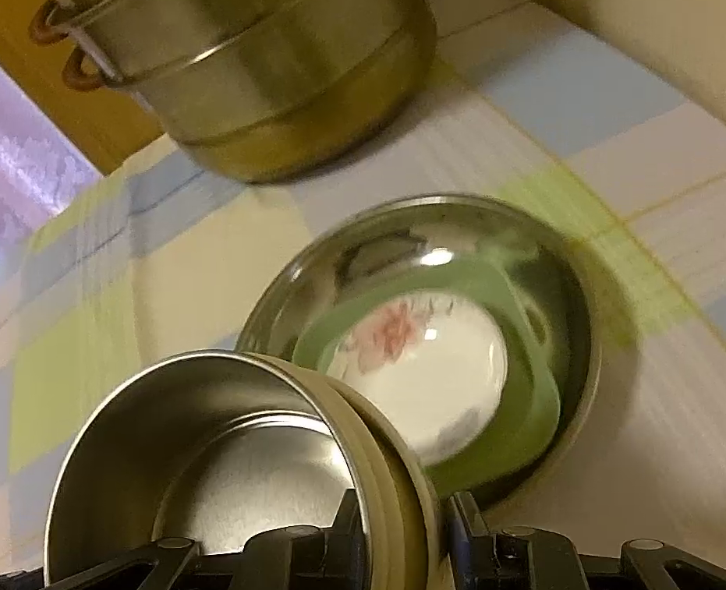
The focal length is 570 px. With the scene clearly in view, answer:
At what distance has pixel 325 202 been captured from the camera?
17.96 inches

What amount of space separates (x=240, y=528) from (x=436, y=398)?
169mm

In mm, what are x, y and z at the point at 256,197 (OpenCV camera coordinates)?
(-92, -86, 499)

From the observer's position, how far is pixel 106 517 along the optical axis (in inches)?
6.20

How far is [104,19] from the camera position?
35.6 centimetres

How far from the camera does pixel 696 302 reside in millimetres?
285

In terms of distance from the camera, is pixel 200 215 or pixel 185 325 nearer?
pixel 185 325

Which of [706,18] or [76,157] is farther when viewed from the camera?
[76,157]

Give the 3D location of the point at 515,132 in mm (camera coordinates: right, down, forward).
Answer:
(111, -124, 415)

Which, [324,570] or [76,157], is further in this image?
[76,157]

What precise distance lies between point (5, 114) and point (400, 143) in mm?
1357

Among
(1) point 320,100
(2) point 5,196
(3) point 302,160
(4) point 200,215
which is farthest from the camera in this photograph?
(2) point 5,196

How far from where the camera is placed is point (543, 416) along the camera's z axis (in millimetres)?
274

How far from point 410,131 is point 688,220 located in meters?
0.233

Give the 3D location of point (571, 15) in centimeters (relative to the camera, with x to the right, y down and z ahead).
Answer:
(19.0, -27.2, 48.5)

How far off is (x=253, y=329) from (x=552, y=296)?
182 millimetres

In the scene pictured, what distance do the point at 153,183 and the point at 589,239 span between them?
45.7 cm

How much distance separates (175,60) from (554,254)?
0.292m

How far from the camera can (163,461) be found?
170 millimetres

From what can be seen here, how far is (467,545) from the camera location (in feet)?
0.318

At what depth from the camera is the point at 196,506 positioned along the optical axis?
170 mm

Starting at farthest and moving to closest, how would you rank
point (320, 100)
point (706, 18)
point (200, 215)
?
point (200, 215)
point (320, 100)
point (706, 18)

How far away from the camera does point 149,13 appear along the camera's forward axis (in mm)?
351
